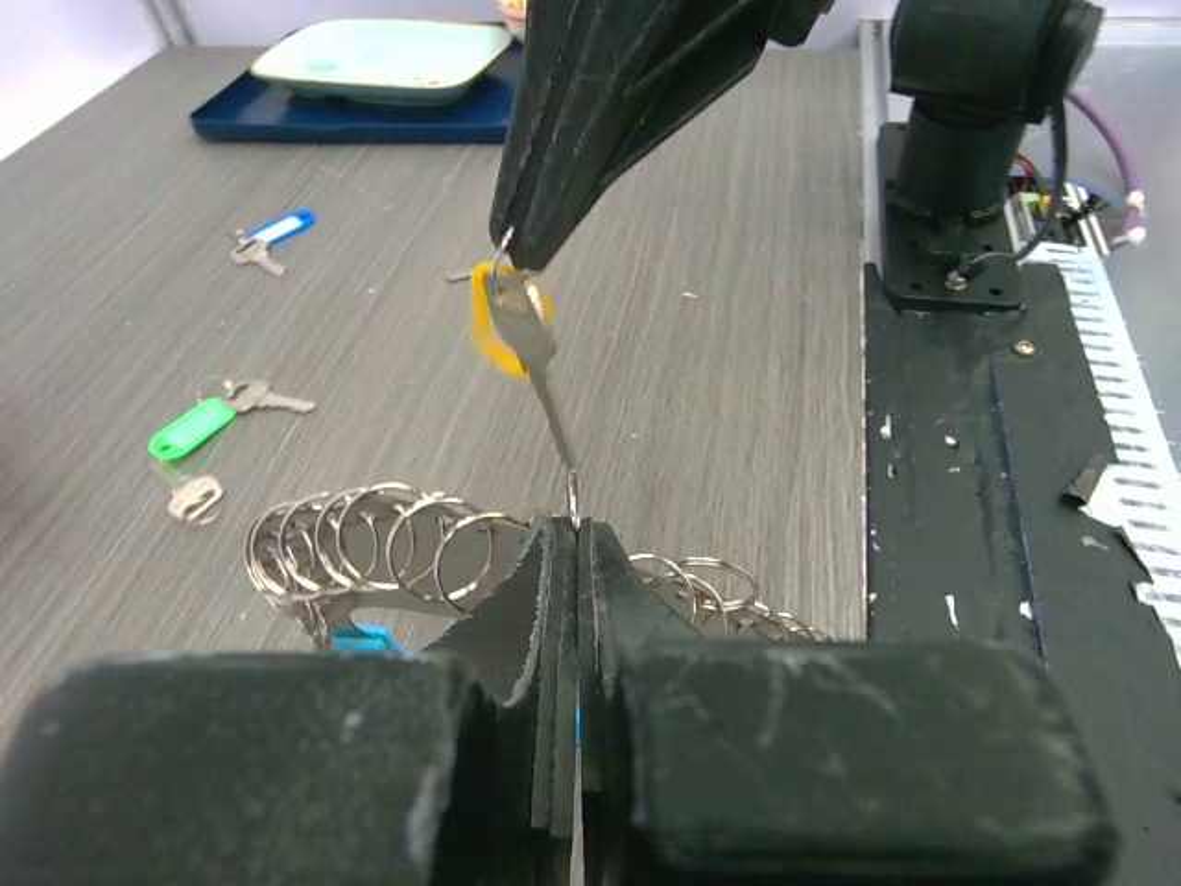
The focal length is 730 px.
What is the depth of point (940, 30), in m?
0.345
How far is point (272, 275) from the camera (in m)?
0.464
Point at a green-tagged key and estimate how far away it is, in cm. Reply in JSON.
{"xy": [190, 432], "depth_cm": 36.9}
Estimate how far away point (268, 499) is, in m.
0.343
